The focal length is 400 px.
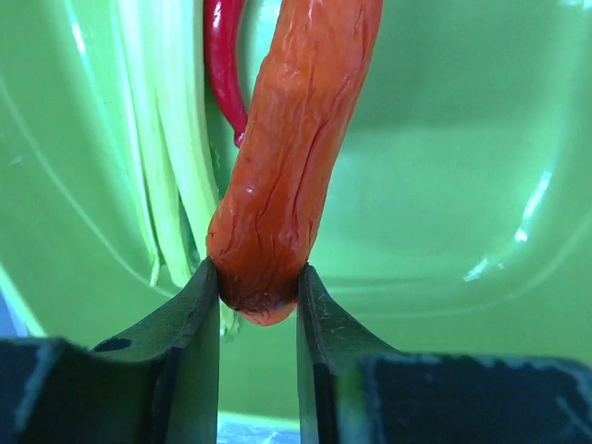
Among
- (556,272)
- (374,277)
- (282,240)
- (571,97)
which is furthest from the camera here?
(374,277)

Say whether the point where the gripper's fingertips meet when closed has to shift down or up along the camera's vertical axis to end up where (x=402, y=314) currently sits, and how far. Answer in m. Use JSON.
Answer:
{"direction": "down", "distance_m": 0.037}

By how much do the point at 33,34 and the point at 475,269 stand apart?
0.253m

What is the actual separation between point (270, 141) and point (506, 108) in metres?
0.133

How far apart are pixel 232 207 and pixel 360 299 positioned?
0.150 metres

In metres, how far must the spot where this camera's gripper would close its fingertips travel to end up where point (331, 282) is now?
0.105

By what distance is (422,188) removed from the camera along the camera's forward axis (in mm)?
209

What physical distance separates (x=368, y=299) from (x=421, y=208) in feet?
0.218

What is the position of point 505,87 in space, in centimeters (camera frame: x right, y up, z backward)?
(9.3, 6.0, -18.0)

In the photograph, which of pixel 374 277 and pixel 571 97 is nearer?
pixel 571 97

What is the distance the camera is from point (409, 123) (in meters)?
0.193

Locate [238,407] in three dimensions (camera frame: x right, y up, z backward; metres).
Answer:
(-0.031, -0.098, -0.208)

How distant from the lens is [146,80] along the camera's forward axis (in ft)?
0.539

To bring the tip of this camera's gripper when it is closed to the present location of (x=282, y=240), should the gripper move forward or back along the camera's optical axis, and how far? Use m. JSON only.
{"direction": "back", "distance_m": 0.028}

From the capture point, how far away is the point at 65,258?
197mm

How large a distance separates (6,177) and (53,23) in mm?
73

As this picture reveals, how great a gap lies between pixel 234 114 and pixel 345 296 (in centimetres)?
12.8

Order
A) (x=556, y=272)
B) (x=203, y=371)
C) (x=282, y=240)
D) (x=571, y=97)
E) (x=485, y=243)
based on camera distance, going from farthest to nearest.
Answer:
(x=485, y=243), (x=556, y=272), (x=571, y=97), (x=282, y=240), (x=203, y=371)

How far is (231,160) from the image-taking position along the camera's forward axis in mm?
205

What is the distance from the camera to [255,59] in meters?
0.184

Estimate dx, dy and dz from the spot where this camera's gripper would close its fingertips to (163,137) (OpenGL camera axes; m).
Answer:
(-0.050, 0.057, -0.033)

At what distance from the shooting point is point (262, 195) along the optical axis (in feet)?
0.369

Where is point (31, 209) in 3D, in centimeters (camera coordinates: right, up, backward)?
(-12.3, 0.6, -18.0)

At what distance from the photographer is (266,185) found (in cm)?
11.1

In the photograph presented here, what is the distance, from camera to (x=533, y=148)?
0.630 ft

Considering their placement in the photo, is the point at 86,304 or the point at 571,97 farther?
the point at 86,304

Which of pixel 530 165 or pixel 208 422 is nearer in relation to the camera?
pixel 208 422
